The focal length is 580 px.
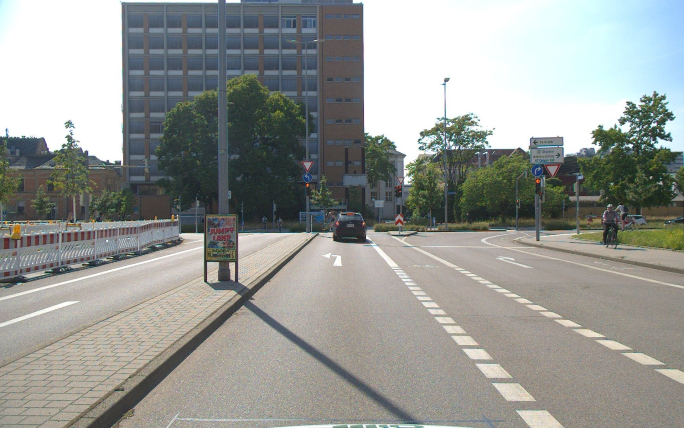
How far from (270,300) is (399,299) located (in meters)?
2.29

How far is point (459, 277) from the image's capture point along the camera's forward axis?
547 inches

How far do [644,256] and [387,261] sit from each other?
339 inches

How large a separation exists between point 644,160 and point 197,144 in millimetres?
55604

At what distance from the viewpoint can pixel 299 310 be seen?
29.7 ft

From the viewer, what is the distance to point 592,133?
72168mm

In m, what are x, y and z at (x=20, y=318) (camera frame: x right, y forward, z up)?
(-4.80, 8.44, -1.51)

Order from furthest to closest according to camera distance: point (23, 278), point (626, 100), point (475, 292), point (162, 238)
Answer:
point (626, 100) > point (162, 238) > point (23, 278) > point (475, 292)

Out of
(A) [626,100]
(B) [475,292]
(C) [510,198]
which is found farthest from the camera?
(A) [626,100]

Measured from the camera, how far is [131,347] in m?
5.80

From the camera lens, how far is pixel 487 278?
45.2 feet

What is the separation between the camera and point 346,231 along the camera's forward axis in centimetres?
2942

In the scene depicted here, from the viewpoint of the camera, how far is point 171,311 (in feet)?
25.9

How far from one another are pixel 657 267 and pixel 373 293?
1046 centimetres

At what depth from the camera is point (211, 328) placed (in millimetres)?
7151

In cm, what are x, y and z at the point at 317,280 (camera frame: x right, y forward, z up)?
(-67, 1274, -147)

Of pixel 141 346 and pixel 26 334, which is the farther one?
pixel 26 334

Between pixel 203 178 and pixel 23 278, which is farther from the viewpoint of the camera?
pixel 203 178

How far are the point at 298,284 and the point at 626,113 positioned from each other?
7192cm

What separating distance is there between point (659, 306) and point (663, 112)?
6783 cm

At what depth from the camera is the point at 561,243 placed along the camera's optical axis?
26.6m

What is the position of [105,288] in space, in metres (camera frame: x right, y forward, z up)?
(-4.90, 11.65, -1.49)

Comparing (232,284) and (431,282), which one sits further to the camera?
(431,282)
